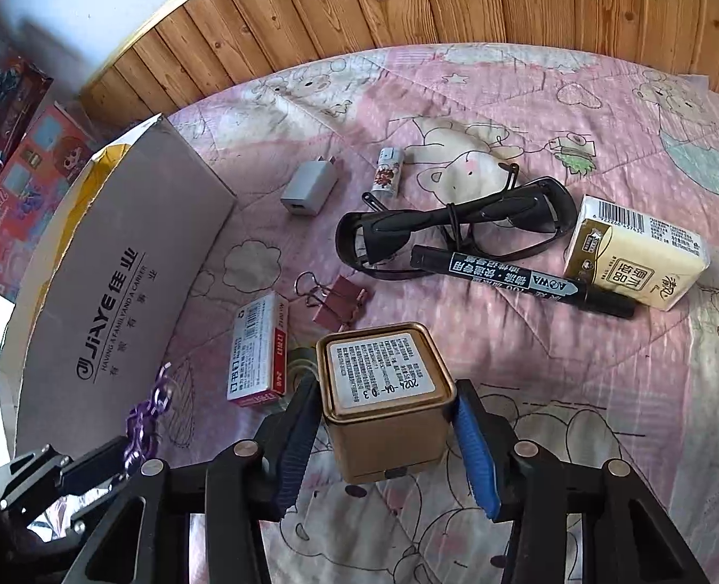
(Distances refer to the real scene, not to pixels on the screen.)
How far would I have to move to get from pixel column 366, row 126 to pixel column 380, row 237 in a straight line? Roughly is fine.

~158 mm

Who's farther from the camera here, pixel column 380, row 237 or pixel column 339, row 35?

pixel column 339, row 35

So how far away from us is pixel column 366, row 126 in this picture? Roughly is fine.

~282 mm

